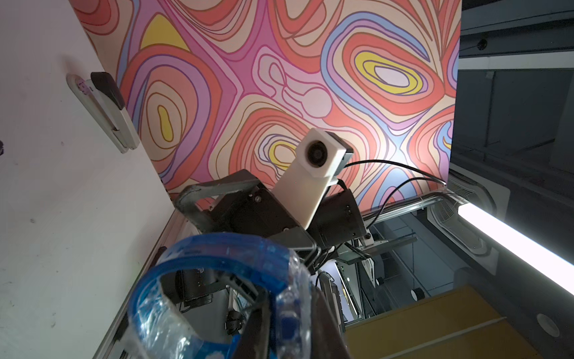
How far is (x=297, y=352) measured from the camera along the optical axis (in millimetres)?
66

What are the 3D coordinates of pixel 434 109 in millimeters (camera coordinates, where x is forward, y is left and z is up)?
(712, -472, 212)

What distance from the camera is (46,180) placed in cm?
31.3

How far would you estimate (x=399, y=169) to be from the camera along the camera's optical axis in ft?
2.590

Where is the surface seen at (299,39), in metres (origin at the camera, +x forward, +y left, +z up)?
(0.588, -0.032, 0.349)

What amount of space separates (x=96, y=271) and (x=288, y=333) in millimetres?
418

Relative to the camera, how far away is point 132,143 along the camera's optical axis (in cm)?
47.9

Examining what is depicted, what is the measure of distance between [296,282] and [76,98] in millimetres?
524

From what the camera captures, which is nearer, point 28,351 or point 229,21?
point 28,351

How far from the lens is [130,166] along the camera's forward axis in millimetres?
498

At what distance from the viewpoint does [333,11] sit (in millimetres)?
575

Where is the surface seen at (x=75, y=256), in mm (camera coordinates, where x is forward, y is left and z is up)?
(326, 305, -103)

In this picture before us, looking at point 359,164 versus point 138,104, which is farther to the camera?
point 359,164

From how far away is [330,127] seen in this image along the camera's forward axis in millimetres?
691

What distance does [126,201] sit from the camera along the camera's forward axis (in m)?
0.455

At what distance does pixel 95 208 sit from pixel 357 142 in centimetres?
66.6

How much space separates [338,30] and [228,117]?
0.372m

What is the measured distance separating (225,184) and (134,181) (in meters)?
0.436

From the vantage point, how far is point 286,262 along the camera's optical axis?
0.092 meters

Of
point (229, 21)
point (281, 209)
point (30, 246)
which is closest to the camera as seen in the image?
point (281, 209)

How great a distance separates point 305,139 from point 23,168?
369 millimetres

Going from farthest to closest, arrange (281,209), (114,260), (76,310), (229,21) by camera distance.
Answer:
(229,21)
(114,260)
(76,310)
(281,209)
